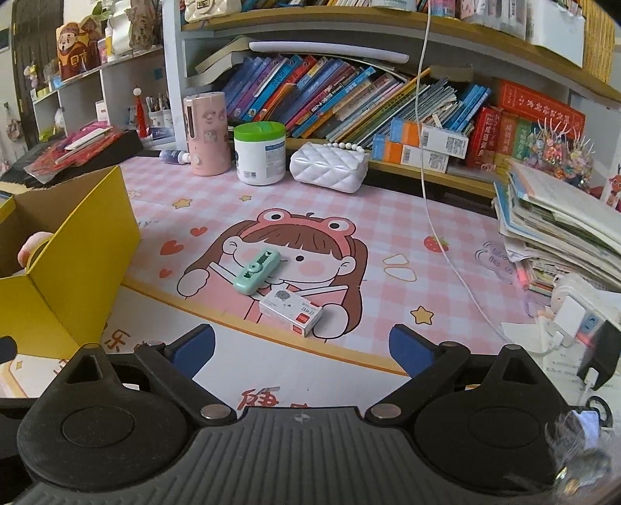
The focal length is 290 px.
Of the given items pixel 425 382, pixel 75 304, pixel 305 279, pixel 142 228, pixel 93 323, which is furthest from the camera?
pixel 142 228

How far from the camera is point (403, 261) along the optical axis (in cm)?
34.4

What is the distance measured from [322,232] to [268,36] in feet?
1.587

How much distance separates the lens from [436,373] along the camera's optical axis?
2.79 inches

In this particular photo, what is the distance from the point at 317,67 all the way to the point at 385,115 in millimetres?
169

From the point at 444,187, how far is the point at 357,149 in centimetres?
18.1

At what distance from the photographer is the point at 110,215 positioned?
285mm

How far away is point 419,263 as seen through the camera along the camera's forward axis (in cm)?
34.0

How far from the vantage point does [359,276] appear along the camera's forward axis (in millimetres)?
323

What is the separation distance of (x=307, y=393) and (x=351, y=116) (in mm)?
518

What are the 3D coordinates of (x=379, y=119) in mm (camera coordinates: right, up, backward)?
(153, 271, -508)

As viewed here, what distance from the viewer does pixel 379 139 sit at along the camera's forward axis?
0.486m

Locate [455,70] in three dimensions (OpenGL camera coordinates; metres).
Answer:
(0.310, 0.376, -0.429)

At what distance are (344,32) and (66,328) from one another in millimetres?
657

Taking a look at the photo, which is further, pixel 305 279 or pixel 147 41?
pixel 147 41

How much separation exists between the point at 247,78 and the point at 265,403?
626 mm

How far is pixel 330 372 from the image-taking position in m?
0.231

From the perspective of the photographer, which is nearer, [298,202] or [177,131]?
[298,202]

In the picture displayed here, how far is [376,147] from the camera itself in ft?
1.614

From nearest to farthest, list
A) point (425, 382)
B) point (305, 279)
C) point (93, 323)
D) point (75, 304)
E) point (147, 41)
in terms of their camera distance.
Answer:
point (425, 382) < point (75, 304) < point (93, 323) < point (305, 279) < point (147, 41)

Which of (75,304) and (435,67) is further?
(435,67)

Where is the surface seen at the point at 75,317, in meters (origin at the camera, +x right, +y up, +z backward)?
(-0.206, -0.053, -0.201)

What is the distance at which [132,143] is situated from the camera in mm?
682
